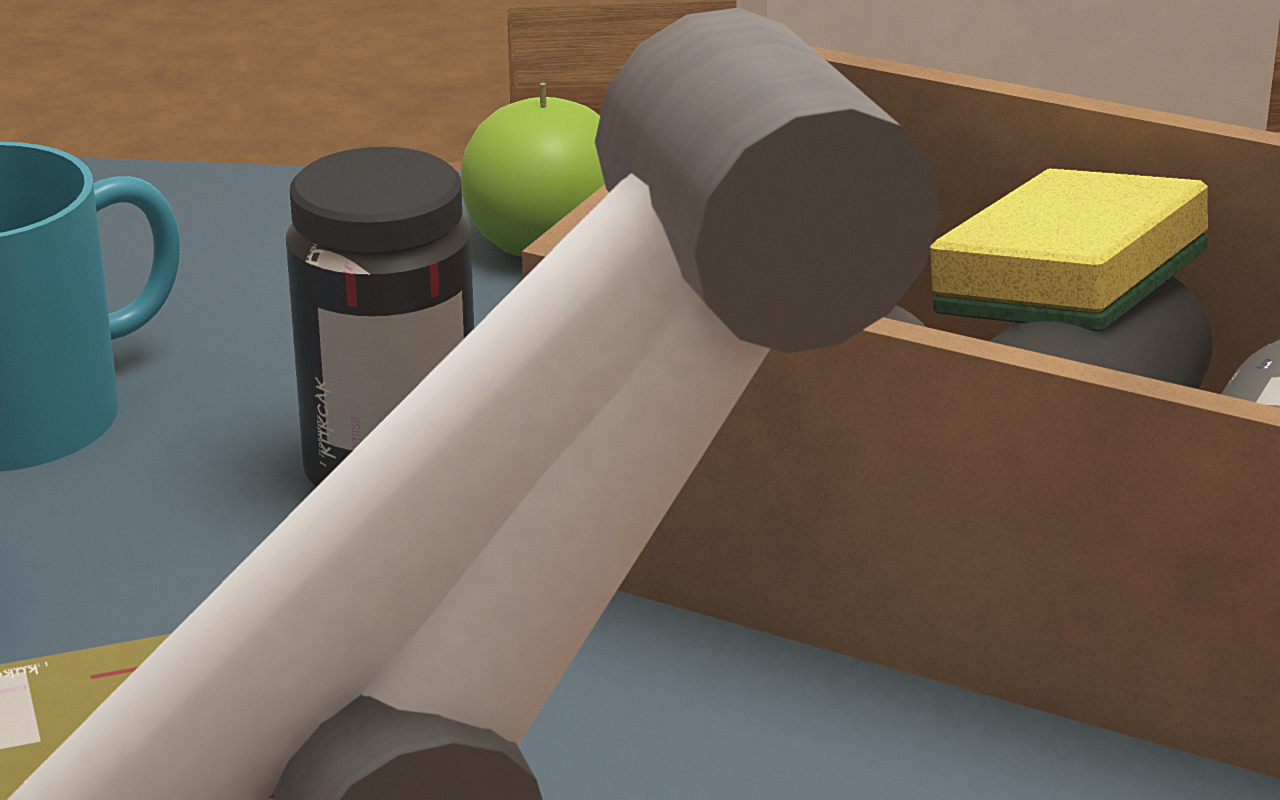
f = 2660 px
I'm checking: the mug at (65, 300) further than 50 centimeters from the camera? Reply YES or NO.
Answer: YES
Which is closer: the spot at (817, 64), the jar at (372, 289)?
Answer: the spot at (817, 64)
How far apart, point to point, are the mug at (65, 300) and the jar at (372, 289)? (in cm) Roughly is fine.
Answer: 13 centimeters
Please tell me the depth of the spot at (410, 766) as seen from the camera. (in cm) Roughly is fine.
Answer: 57 centimeters
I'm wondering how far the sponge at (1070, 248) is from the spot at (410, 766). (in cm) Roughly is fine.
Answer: 37 centimeters
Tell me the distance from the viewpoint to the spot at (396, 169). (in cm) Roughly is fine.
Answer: 91 centimeters
